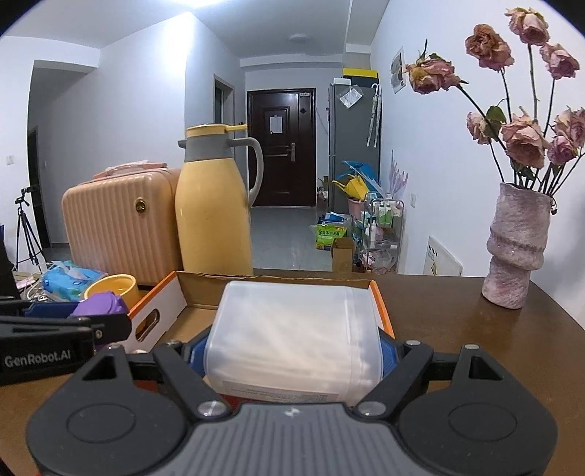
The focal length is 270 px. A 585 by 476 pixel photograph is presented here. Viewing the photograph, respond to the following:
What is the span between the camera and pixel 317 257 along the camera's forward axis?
2771 millimetres

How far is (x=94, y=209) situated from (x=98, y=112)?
10.454 feet

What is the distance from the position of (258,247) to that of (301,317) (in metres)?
2.970

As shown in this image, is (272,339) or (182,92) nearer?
(272,339)

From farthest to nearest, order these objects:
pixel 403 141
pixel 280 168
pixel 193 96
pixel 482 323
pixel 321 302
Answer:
1. pixel 280 168
2. pixel 193 96
3. pixel 403 141
4. pixel 482 323
5. pixel 321 302

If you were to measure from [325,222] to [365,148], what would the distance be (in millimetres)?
935

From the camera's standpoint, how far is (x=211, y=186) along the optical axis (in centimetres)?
43.6

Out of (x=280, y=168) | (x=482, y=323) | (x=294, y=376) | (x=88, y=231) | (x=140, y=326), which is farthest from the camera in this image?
(x=280, y=168)

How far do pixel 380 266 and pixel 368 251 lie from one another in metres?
0.160

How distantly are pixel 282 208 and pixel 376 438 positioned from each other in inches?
187.15

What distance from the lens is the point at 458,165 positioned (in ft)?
3.338

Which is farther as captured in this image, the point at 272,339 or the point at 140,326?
the point at 140,326

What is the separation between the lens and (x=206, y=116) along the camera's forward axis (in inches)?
110.46

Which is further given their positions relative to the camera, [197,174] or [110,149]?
[110,149]

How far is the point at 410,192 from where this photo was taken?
174.9 cm

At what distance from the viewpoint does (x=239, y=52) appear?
330.6 centimetres

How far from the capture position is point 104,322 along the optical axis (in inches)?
5.24

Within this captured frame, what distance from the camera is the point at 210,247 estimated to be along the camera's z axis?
1.540 feet

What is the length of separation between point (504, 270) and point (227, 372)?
544 millimetres

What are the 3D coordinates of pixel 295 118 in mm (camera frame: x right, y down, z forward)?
(43, -2491, 4162)

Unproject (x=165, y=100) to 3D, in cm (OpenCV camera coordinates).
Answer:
(-132.7, -169.8, 222.2)

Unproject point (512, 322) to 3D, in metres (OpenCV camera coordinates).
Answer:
(0.418, 0.109, 0.385)

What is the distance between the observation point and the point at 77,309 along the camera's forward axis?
5.78 inches
